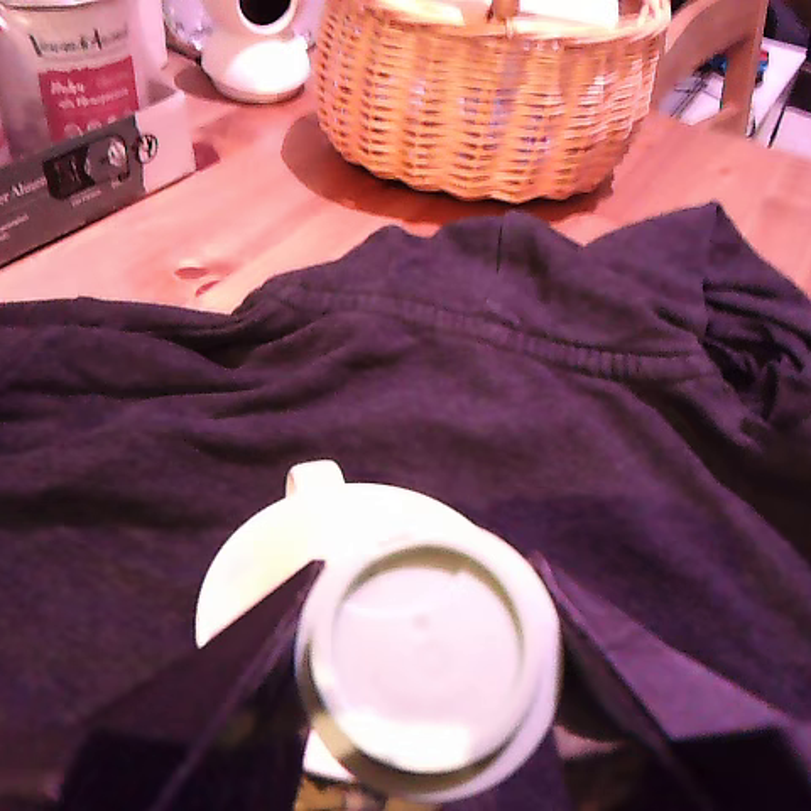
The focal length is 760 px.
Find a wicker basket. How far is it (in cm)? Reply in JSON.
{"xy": [484, 95], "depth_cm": 44.4}
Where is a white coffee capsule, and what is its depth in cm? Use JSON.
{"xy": [424, 656], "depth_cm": 9.8}
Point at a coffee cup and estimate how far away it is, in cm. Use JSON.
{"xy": [240, 573], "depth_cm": 19.7}
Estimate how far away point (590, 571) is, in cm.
28.8
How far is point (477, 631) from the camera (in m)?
0.100
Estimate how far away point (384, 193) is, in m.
0.513
